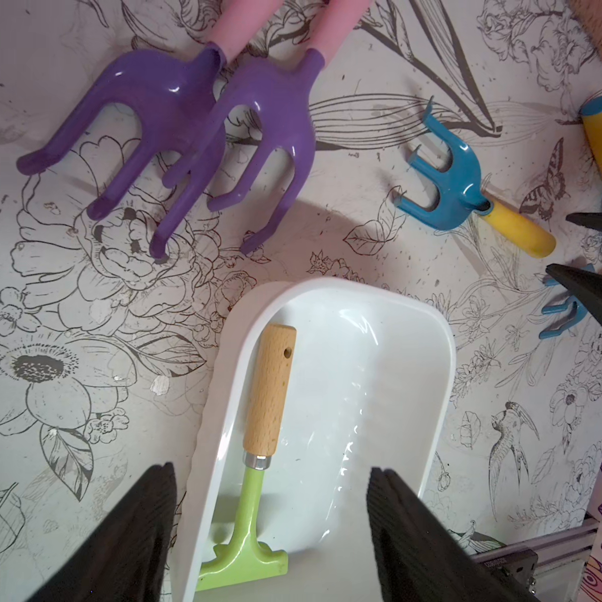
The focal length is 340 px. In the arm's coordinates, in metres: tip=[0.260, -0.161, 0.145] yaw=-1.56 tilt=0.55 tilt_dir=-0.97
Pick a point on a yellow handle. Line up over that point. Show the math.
Yellow handle: at (505, 220)
Spot straight below the gripper: (178, 345)
Error right in the image ≈ 0.287 m
Error up in the image ≈ 0.074 m
Image right, in the arm's axes = (cos(yaw), sin(yaw)) = (cos(-1.56), sin(-1.56)) = (0.011, -1.000)
Image up, in the arm's axes = (-sin(yaw), cos(yaw)) = (1.000, 0.011)
Move = error right × image right + error up × image up = 0.287 × (0.011, -1.000) + 0.074 × (1.000, 0.011) = (0.077, -0.286) m
Target = tip + move = (0.260, -0.161) + (0.077, -0.286) = (0.337, -0.447) m
Distance to move = √(0.077² + (-0.286)²) = 0.296 m
Lined up already (within 0.02 m)? 0.296 ≥ 0.02, so no
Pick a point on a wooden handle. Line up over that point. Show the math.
Wooden handle: at (278, 339)
Spot straight below the gripper: (178, 345)
Error right in the image ≈ 0.058 m
Error up in the image ≈ 0.001 m
Image right, in the arm's axes = (cos(yaw), sin(yaw)) = (cos(-1.56), sin(-1.56)) = (0.011, -1.000)
Image up, in the arm's axes = (-sin(yaw), cos(yaw)) = (1.000, 0.011)
Move = error right × image right + error up × image up = 0.058 × (0.011, -1.000) + 0.001 × (1.000, 0.011) = (0.002, -0.058) m
Target = tip + move = (0.260, -0.161) + (0.002, -0.058) = (0.262, -0.219) m
Distance to move = √(0.002² + (-0.058)²) = 0.058 m
Lined up already (within 0.02 m)? 0.058 ≥ 0.02, so no
